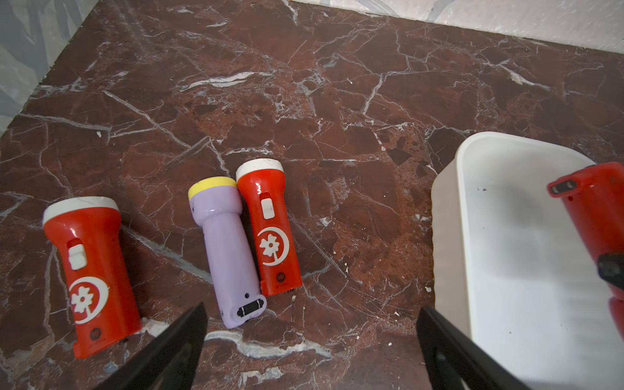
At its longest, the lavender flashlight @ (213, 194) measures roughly 4.6 inches.
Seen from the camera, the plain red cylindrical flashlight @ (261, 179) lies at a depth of 8.1 inches.
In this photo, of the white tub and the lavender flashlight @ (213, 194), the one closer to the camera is the lavender flashlight.
